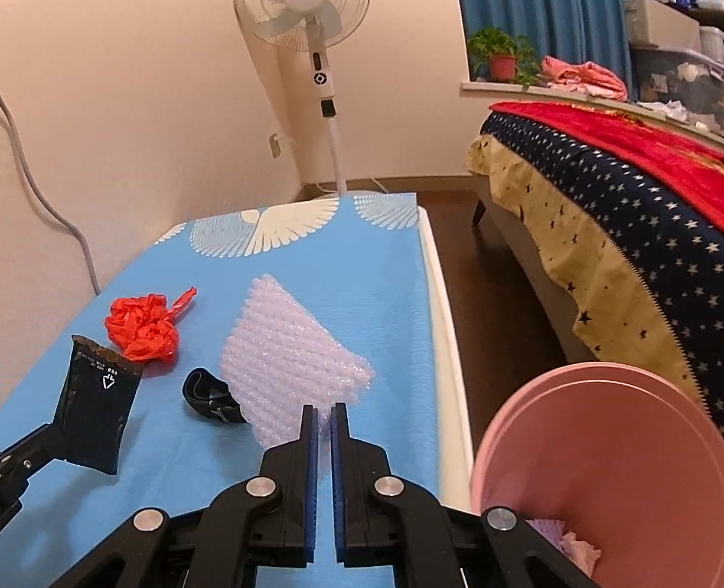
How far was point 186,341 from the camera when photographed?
34.0 cm

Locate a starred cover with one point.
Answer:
[647, 236]

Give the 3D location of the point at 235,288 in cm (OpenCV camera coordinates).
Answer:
(-15.1, -0.8, 42.1)

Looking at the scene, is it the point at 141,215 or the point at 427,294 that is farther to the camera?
the point at 141,215

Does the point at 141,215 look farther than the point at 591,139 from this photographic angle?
Yes

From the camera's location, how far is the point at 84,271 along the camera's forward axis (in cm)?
41.2

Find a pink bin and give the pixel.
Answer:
(612, 473)

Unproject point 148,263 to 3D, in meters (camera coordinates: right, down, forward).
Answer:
(-0.338, -0.057, 0.508)

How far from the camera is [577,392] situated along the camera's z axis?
0.876 feet

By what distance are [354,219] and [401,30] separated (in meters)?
1.189

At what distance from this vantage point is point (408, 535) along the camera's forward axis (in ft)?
0.190

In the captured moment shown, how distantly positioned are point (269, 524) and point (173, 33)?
91.9cm

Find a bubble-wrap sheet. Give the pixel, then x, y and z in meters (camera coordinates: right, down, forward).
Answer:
(287, 348), at (-0.032, 0.024, 0.156)

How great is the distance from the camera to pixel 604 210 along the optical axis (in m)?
0.390

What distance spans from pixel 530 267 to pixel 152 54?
89.6 centimetres

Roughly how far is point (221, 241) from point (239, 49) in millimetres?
833

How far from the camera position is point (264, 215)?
1.953 ft

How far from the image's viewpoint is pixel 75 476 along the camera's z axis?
201mm

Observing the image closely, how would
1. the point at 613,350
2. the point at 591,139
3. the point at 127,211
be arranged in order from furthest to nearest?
the point at 127,211 → the point at 591,139 → the point at 613,350

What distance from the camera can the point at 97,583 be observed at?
36 mm
